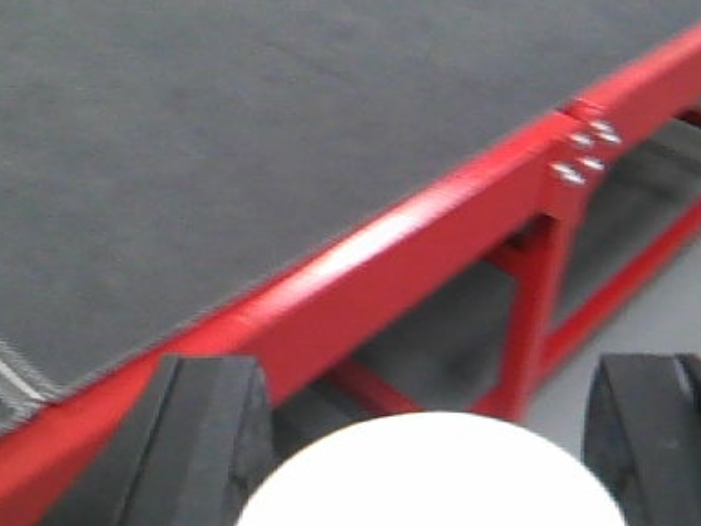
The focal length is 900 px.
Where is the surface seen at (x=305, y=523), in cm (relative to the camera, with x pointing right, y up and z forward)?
(-0.4, -2.6, 9.4)

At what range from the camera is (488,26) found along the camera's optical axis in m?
1.065

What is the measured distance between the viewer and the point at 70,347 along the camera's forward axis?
2.064 feet

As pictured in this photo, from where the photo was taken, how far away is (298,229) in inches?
29.35

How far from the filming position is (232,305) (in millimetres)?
666

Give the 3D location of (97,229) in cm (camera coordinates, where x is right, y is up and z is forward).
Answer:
(-19.7, 2.8, 73.4)

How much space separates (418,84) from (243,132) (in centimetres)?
20.6

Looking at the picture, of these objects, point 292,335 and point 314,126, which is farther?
point 314,126

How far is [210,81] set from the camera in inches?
36.96

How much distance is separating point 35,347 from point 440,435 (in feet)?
1.870

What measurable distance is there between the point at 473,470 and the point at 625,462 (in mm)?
20

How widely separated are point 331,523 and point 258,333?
563 mm

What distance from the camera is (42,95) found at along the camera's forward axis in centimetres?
90.1

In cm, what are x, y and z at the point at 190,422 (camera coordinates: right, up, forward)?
(-1.9, -1.9, 11.5)

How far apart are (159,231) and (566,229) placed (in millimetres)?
340

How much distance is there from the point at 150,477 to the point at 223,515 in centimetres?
1.0

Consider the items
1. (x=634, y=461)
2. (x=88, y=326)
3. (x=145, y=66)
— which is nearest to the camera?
(x=634, y=461)

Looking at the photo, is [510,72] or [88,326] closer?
[88,326]

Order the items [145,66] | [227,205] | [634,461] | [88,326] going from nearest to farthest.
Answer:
[634,461], [88,326], [227,205], [145,66]

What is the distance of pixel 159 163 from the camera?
0.815 metres

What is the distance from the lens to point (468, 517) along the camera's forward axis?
0.306 ft

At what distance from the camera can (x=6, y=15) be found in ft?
3.376
